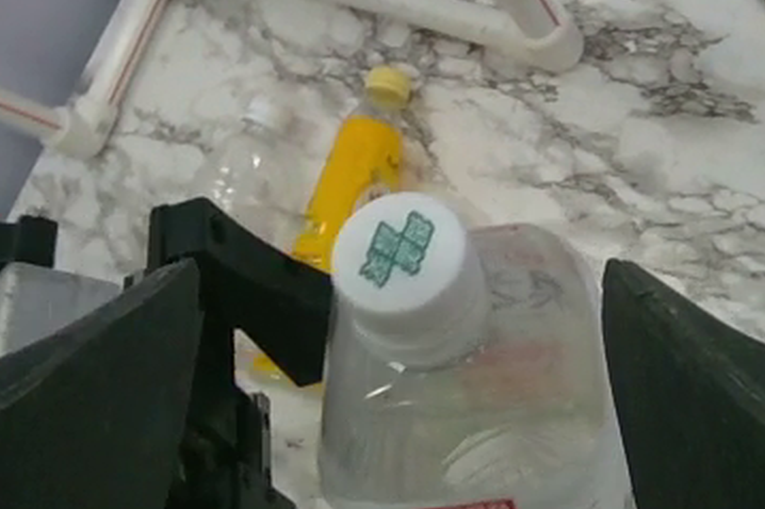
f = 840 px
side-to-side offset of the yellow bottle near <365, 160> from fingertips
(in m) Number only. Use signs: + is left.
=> 0.034
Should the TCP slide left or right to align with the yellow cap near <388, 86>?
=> left
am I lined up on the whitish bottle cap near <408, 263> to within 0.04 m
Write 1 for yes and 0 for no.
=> 1
